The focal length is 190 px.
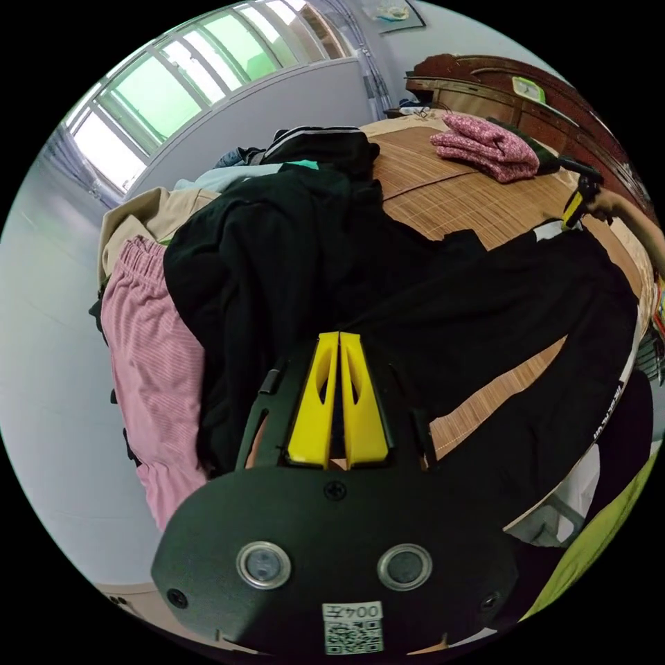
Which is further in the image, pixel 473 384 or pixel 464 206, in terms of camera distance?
pixel 464 206

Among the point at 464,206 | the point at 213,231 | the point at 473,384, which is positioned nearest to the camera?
the point at 213,231

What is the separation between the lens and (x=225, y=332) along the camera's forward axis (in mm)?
261

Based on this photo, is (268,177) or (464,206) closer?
(268,177)

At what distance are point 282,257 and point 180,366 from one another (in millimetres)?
260

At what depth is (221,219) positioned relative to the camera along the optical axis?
10.11 inches

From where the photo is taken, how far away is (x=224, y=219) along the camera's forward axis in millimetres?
261

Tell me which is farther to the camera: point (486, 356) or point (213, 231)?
point (486, 356)

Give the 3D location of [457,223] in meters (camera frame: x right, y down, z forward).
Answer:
(0.410, -0.394, 0.515)

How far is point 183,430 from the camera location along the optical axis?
314 mm

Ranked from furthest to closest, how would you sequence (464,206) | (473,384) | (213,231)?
(464,206), (473,384), (213,231)

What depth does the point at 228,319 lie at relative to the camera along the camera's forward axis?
0.851ft

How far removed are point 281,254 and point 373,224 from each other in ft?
0.730

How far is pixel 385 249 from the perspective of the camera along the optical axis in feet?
1.284

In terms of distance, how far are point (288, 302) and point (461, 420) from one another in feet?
1.382

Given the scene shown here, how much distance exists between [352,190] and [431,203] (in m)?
0.439

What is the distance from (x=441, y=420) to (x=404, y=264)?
359 millimetres

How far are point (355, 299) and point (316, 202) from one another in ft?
0.651

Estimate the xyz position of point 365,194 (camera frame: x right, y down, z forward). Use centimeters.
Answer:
(6.5, -32.1, 35.8)

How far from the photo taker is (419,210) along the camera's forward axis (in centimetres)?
57.7

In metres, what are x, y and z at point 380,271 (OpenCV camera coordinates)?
(0.092, -0.141, 0.383)

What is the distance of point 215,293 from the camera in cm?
26.1

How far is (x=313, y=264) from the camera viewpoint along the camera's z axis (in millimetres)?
300
